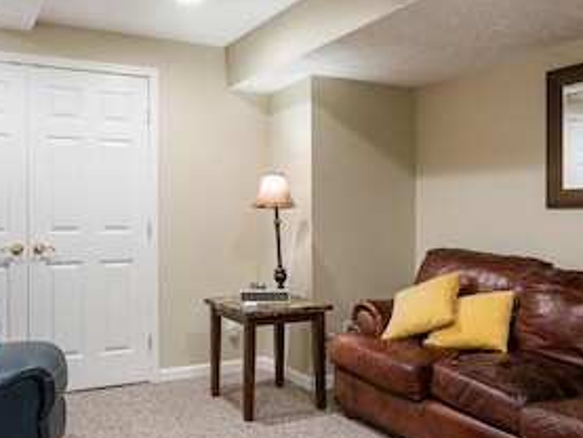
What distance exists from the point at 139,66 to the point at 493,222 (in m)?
2.58

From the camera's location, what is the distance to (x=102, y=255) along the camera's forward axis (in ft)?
13.1

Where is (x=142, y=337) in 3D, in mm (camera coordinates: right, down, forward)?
(-1056, 828, 4141)

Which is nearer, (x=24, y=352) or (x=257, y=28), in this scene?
(x=24, y=352)

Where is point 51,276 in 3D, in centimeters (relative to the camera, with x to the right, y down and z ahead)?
(-158, 38, 385)

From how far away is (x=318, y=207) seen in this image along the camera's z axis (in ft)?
13.2

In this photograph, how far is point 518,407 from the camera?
8.00 ft

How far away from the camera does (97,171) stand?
157 inches

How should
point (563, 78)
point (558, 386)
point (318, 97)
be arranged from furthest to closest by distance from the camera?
point (318, 97) → point (563, 78) → point (558, 386)

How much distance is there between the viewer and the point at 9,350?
9.06 ft

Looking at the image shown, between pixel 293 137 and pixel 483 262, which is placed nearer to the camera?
pixel 483 262

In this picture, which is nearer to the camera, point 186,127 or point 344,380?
point 344,380

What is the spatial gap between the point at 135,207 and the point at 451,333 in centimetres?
224

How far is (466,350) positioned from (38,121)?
9.61 ft

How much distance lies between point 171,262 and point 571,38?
283 cm

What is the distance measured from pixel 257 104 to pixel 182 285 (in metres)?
1.47

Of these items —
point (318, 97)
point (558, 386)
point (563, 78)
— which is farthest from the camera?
point (318, 97)

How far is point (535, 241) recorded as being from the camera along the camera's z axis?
3.59m

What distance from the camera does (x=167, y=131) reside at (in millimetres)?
4201

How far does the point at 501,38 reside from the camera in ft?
10.5

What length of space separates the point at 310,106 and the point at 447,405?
2.09 metres

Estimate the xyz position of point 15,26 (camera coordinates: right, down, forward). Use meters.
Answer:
(-1.74, -1.21, 3.63)

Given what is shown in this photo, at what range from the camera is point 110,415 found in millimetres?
3430
